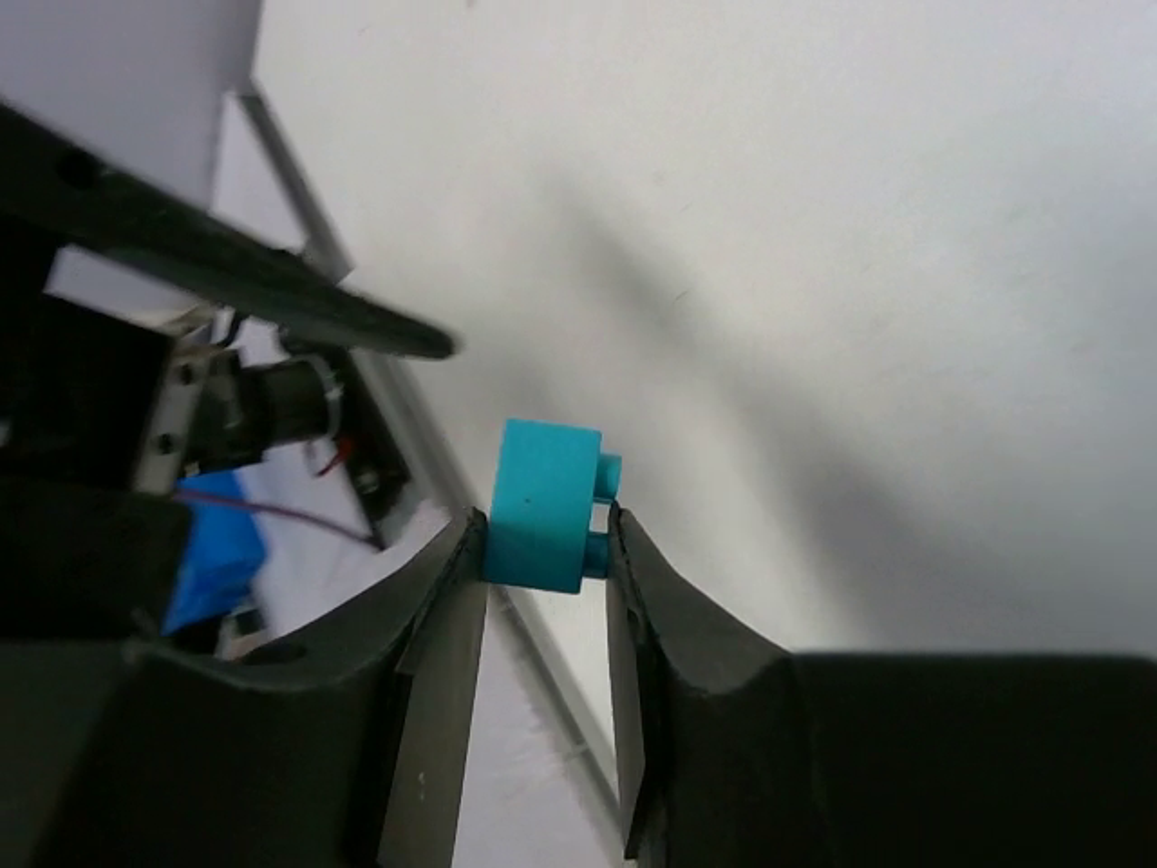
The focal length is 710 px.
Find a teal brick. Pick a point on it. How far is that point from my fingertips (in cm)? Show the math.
Where the fingertips would meet: at (548, 523), depth ≈ 14.9 cm
Teal brick: at (545, 492), depth ≈ 13.5 cm
Ahead = object depth - fingertip depth = 13.5 - 14.9 = -1.4 cm
Right of the fingertips ≈ 0.0 cm
Down from the fingertips ≈ -0.7 cm
Total distance = sqrt(ahead^2 + right^2 + down^2) = sqrt((-1.4)^2 + 0.0^2 + (-0.7)^2) = 1.6 cm
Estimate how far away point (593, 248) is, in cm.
31.9
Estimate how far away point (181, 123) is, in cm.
62.9
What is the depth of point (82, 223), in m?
0.140
